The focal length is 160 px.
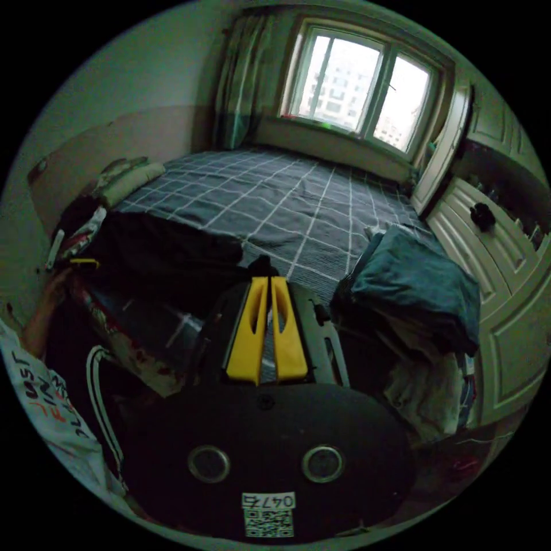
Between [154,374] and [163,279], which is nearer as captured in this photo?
[154,374]

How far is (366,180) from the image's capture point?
144.6cm

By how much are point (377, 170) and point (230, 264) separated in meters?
2.041

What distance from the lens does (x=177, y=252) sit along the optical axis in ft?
1.634

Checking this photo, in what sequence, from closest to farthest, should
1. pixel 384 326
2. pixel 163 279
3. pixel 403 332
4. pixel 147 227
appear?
pixel 403 332 → pixel 384 326 → pixel 163 279 → pixel 147 227

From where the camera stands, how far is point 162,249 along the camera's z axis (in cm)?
49.4

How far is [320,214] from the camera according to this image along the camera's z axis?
31.77 inches

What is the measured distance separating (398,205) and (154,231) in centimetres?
185.3

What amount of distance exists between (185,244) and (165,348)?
0.359 meters

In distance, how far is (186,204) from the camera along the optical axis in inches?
27.26

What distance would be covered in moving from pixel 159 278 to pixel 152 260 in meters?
0.092

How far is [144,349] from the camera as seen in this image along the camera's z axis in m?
0.315

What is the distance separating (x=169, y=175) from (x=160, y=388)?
137.2 cm

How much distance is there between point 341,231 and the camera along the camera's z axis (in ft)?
2.420

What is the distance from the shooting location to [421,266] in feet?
0.998

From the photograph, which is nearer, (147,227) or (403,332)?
(403,332)

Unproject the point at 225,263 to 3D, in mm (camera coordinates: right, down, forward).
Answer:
(-159, -49, 478)

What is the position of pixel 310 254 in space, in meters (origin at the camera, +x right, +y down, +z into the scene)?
(0.130, -0.094, 0.611)

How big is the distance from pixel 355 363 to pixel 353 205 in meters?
0.987

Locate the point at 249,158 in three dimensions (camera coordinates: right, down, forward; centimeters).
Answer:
(-26.2, -115.8, 129.1)

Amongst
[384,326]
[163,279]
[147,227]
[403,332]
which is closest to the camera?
[403,332]

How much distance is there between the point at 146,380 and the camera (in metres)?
0.284
